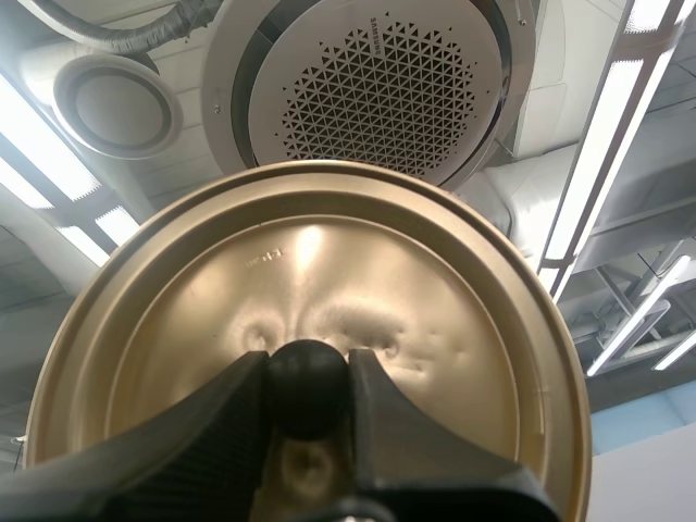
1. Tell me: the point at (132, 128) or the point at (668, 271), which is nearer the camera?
point at (132, 128)
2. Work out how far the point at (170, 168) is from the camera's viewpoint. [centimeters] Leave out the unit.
171
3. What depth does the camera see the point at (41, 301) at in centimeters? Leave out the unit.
260
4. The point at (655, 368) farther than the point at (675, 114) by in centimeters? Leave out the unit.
243
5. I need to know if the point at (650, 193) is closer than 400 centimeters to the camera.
Yes
